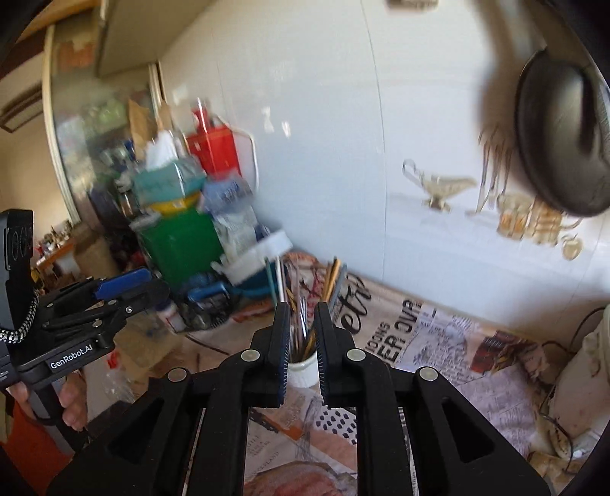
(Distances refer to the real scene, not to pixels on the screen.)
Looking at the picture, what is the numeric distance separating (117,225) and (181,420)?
2.787 feet

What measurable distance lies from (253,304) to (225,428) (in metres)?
0.532

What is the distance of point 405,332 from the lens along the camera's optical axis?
0.445 m

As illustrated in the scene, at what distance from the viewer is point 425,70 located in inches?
9.26

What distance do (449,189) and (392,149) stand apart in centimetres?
11.7

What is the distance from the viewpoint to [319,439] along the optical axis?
0.294 m

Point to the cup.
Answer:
(303, 372)

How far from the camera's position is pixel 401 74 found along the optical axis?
26.3cm

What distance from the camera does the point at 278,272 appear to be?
40.3cm

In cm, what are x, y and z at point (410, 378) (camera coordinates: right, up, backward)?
(3.9, -4.4, -6.6)

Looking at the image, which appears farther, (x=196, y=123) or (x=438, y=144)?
(x=196, y=123)

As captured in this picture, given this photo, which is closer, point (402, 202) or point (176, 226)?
point (402, 202)

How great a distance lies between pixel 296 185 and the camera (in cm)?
54.0

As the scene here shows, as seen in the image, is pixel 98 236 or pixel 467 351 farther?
pixel 98 236

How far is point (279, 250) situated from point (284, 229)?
0.450 feet

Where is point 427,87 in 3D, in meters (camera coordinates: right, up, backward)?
(0.196, 0.248, -0.251)

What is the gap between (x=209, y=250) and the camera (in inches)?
23.44

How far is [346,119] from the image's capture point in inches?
14.73
